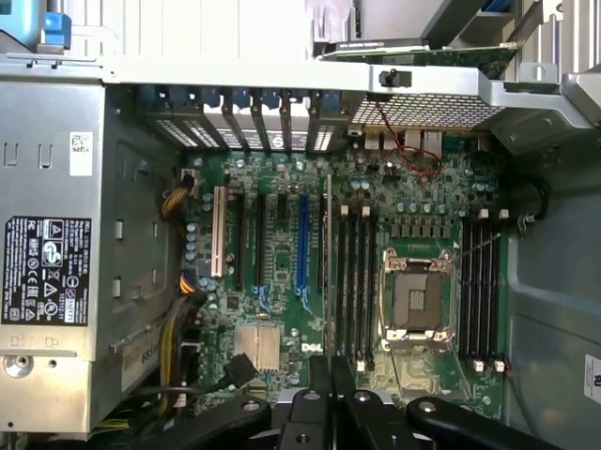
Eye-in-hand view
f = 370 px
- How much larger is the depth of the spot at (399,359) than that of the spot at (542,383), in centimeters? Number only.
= 5.4
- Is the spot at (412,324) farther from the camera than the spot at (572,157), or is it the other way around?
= spot at (412,324)
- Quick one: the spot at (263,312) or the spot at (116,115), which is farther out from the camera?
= spot at (263,312)
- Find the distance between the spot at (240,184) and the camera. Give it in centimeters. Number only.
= 36.9
